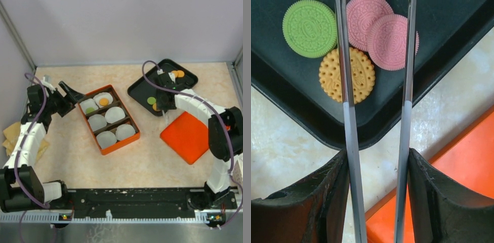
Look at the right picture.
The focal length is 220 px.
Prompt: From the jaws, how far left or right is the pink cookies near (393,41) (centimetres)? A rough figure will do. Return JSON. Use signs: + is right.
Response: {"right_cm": 1}

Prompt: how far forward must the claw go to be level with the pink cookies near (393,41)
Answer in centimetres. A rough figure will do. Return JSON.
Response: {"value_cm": 9}

